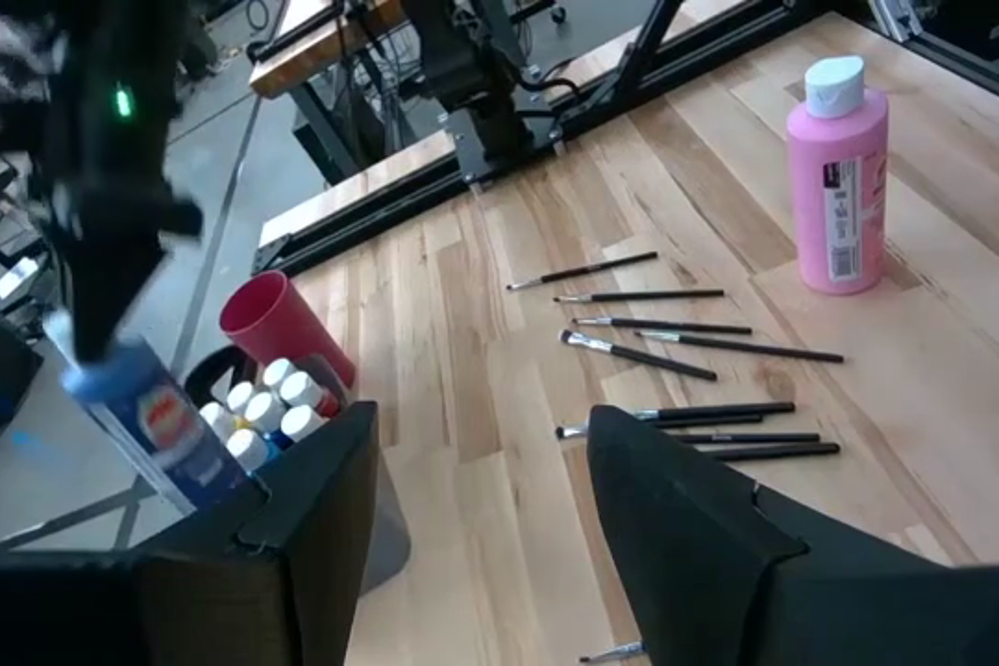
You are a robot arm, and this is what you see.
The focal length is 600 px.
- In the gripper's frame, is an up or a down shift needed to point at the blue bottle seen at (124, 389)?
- Go down.
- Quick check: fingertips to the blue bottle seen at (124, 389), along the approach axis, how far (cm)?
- 19.6 cm forward.
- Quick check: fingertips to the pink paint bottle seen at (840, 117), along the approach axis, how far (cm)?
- 26.0 cm forward.
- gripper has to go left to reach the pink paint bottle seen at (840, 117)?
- no
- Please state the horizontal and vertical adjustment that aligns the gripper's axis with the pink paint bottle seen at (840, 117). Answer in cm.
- Shift 21.9 cm right and 5.9 cm up.
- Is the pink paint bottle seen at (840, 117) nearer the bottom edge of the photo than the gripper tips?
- No.
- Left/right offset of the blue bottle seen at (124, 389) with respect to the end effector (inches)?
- Approximately 6.9 in left.
